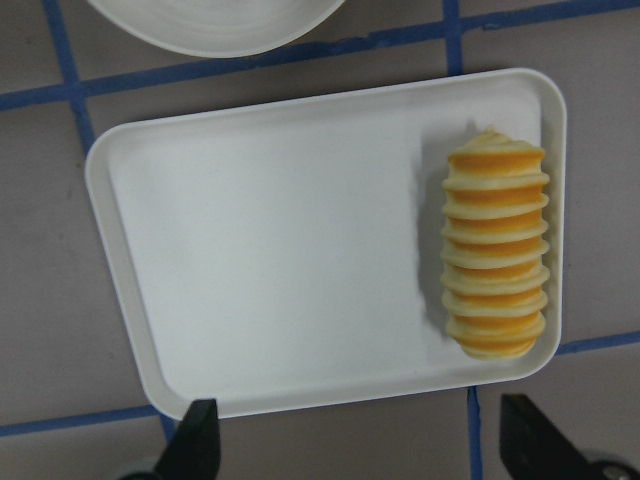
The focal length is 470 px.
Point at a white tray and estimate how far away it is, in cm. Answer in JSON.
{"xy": [271, 260], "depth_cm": 32.9}
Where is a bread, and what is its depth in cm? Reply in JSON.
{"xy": [495, 245], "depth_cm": 28.5}
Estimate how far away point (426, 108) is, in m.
0.300
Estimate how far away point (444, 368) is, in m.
0.356
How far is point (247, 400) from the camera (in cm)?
36.1
